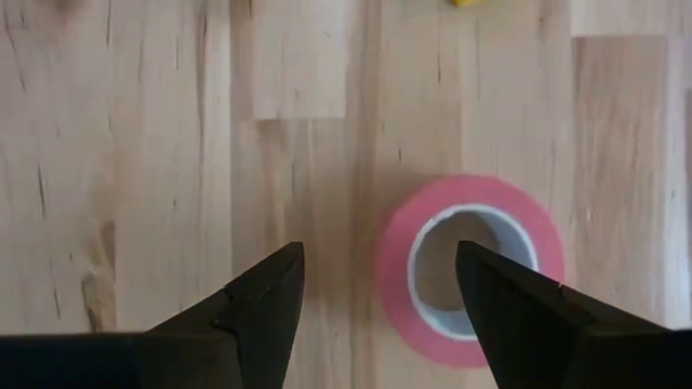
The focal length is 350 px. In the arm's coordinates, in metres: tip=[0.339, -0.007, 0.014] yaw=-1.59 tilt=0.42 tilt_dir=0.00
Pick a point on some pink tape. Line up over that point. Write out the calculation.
Pink tape: pixel (546, 240)
Going straight down, the gripper lands at: (385, 252)
Error right in the picture ≈ 0.054 m
Error up in the picture ≈ 0.004 m
Picture right, in the arm's axes = (cos(yaw), sin(yaw)) = (cos(-1.59), sin(-1.59)) = (-0.019, -1.000)
Picture up, in the arm's axes = (-sin(yaw), cos(yaw)) = (1.000, -0.019)
Move = error right · picture right + error up · picture up = 0.054 · (-0.019, -1.000) + 0.004 · (1.000, -0.019) = (0.003, -0.054) m
New position = tip + move = (0.339, -0.007) + (0.003, -0.054) = (0.342, -0.061) m
Length of the move = √(0.003² + (-0.054)²) = 0.054 m
Lined up to begin with (within 0.02 m)? 0.054 ≥ 0.02, so no
